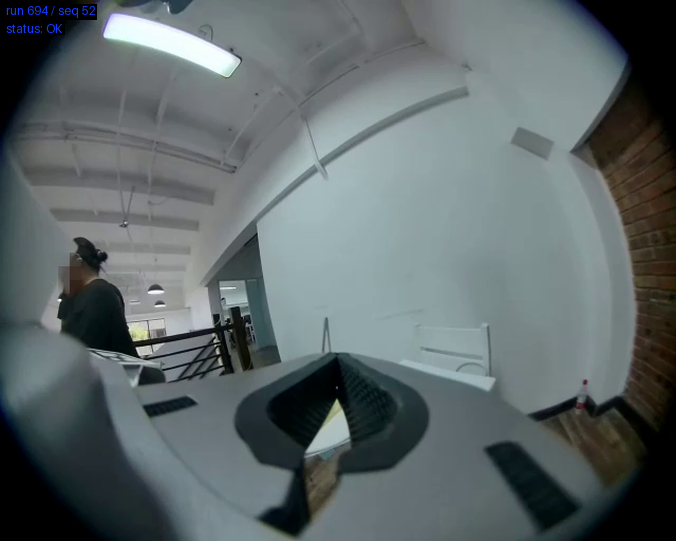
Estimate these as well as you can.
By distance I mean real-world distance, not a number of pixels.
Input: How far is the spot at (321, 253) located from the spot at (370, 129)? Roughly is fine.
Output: 0.97 m
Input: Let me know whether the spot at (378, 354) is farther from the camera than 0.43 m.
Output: yes
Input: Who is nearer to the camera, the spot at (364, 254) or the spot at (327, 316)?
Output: the spot at (364, 254)
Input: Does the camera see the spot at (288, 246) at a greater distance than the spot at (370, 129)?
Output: yes
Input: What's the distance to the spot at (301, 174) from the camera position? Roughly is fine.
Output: 1.21 m
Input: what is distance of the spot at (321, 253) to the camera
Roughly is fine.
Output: 1.15 m
